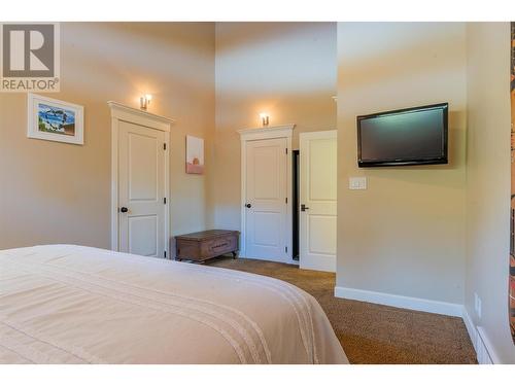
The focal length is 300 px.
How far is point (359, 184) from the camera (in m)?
2.834
